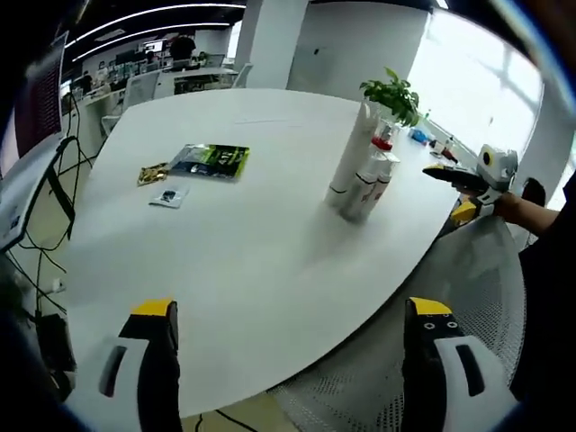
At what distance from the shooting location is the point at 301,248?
25.9 centimetres

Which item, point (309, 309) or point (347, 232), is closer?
point (309, 309)

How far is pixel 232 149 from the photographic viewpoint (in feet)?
1.274

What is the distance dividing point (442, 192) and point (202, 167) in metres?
0.755

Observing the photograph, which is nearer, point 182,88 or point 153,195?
point 153,195

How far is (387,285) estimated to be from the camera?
0.790 ft

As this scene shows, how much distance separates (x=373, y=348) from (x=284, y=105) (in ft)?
2.923

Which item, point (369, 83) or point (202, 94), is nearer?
point (202, 94)

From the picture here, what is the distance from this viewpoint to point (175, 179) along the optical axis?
11.86 inches

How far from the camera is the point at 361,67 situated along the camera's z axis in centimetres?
208.2

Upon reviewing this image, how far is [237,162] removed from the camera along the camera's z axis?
361 mm

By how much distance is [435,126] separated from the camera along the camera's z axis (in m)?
1.647

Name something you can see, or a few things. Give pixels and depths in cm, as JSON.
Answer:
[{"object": "dark green packet", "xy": [211, 161], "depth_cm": 35.0}, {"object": "gold packet", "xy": [151, 171], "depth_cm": 30.2}, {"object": "potted plant", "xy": [393, 93], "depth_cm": 76.1}, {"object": "white table", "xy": [251, 261], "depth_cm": 23.1}, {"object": "small sachet", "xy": [168, 197], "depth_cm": 27.0}]

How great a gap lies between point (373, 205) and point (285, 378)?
0.960 ft

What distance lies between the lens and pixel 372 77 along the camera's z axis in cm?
204.3

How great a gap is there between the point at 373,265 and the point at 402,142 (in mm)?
871

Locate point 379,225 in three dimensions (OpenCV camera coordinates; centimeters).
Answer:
(16.2, 1.8, 32.6)

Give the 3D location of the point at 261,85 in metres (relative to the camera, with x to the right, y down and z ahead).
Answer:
(-0.475, -2.055, 2.463)
